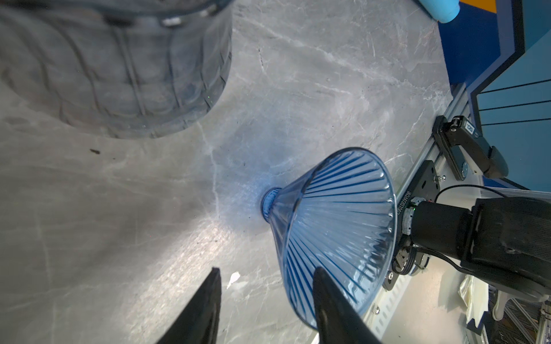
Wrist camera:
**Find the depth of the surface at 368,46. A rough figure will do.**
23 cm

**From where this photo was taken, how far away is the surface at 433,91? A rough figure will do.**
33 cm

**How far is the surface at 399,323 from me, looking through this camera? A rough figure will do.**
31 cm

